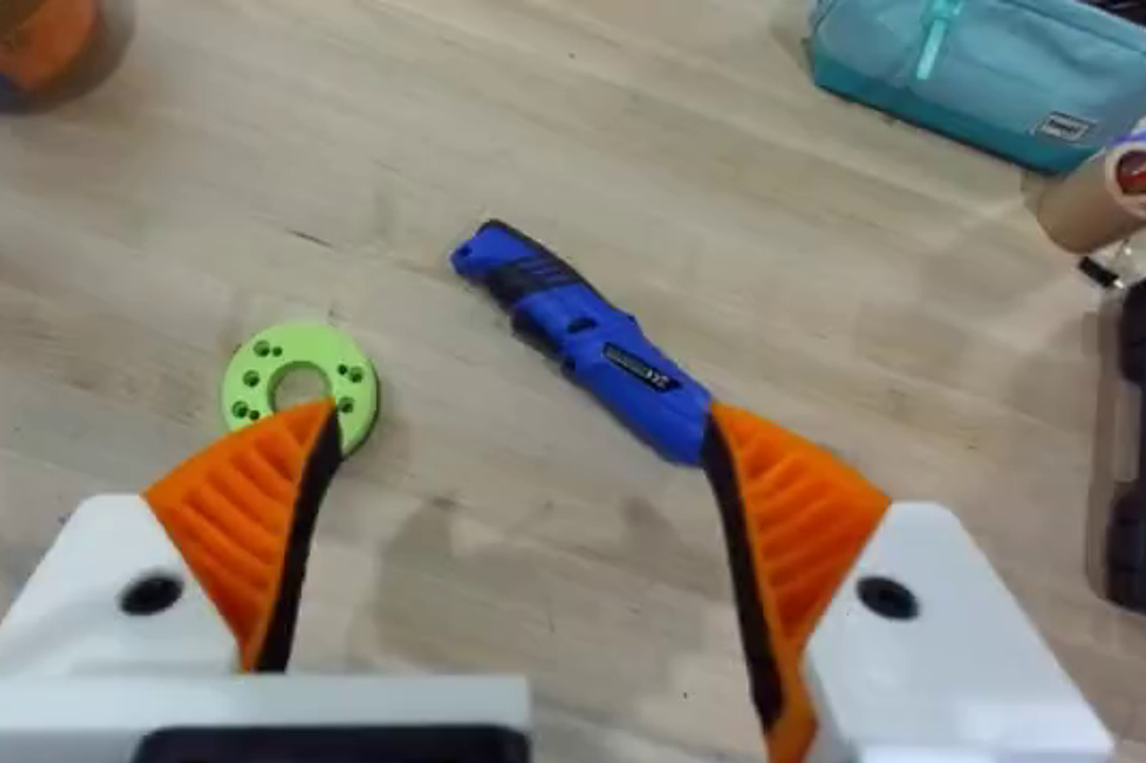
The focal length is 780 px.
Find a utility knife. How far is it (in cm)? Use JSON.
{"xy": [586, 340], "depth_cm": 45.0}
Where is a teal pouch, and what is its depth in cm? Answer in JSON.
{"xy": [982, 63], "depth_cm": 51.8}
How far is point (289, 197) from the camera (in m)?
0.505
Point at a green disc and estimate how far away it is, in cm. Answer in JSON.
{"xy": [298, 385], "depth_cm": 47.3}
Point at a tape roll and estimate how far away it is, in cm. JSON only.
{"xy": [1110, 193], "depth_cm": 51.3}
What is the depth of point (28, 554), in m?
0.440
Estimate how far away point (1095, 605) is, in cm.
50.3
